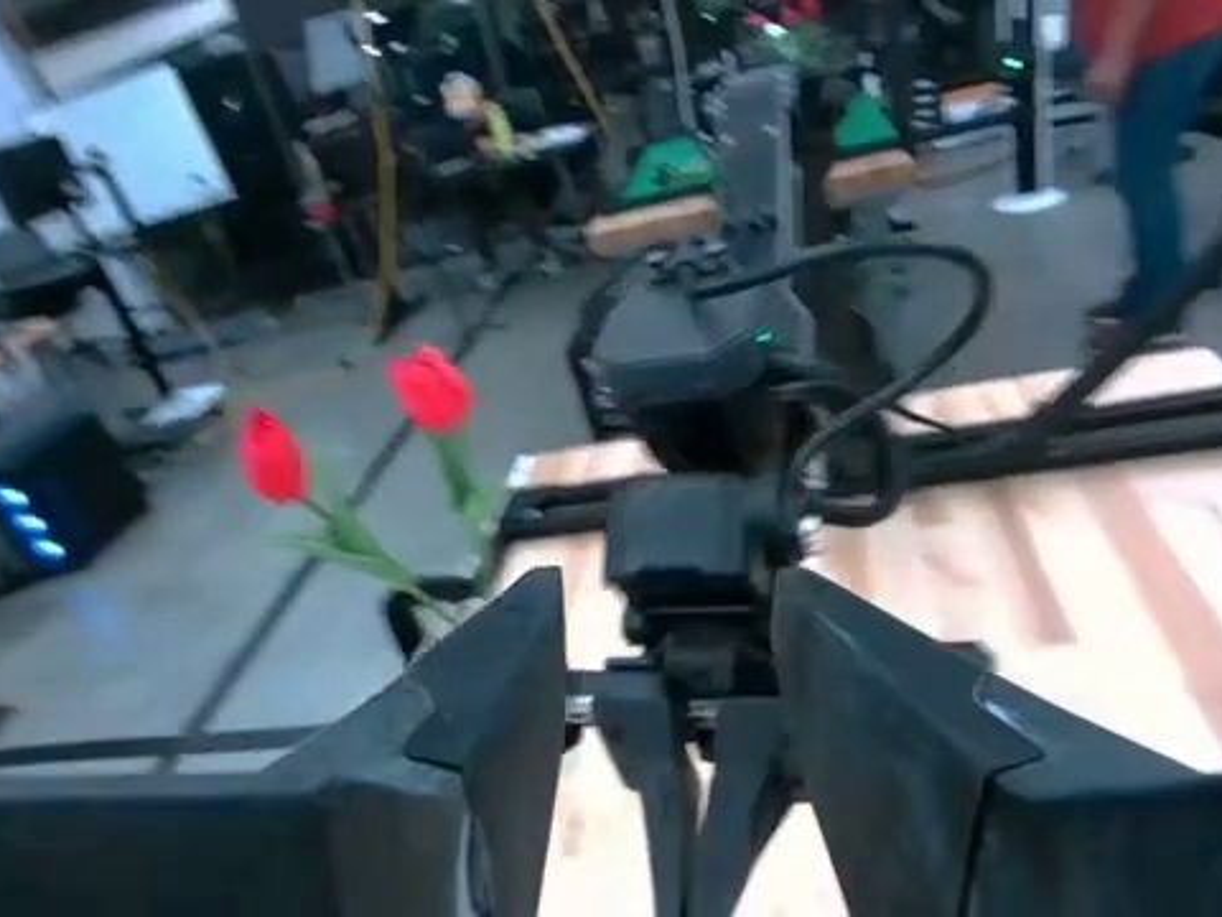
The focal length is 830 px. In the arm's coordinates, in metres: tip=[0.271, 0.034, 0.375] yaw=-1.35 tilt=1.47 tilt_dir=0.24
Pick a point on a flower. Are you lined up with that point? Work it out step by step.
Flower: pixel (428, 383)
Where the gripper would land if it went straight down: below the picture
Gap right in the picture ≈ -0.114 m
Gap up in the picture ≈ 0.315 m
Picture right, in the arm's axes = (cos(yaw), sin(yaw)) = (cos(-1.35), sin(-1.35)) = (0.219, -0.976)
Picture up, in the arm's axes = (-sin(yaw), cos(yaw)) = (0.976, 0.219)
Move = gap right × picture right + gap up × picture up = -0.114 × (0.219, -0.976) + 0.315 × (0.976, 0.219) = (0.282, 0.180) m
Goal = tip + move = (0.271, 0.034) + (0.282, 0.180) = (0.553, 0.214) m
Length of the move = √(0.282² + 0.180²) = 0.335 m
Lined up (within 0.02 m)? 0.335 ≥ 0.02, so no
